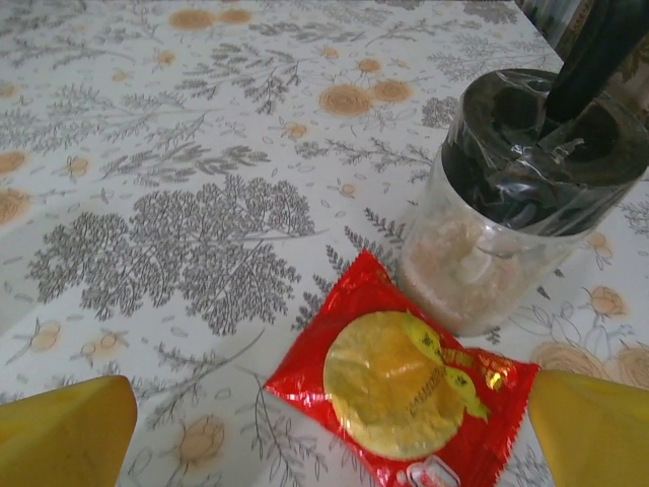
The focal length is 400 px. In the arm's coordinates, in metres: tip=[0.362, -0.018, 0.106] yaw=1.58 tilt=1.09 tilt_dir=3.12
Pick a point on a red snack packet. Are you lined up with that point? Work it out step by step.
Red snack packet: pixel (427, 408)
Where the gripper would land if it went straight down: (319, 458)
Offset right in the image ≈ 0.042 m
Offset up in the image ≈ 0.015 m
Image right, in the arm's axes = (cos(yaw), sin(yaw)) = (cos(1.58), sin(1.58)) = (-0.009, 1.000)
Image up, in the arm's axes = (-sin(yaw), cos(yaw)) = (-1.000, -0.009)
Move = offset right × image right + offset up × image up = 0.042 × (-0.009, 1.000) + 0.015 × (-1.000, -0.009) = (-0.015, 0.042) m
Goal = tip + move = (0.362, -0.018) + (-0.015, 0.042) = (0.347, 0.024) m
Length of the move = √((-0.015)² + 0.042²) = 0.045 m
Lined up (within 0.02 m)? 0.045 ≥ 0.02, so no
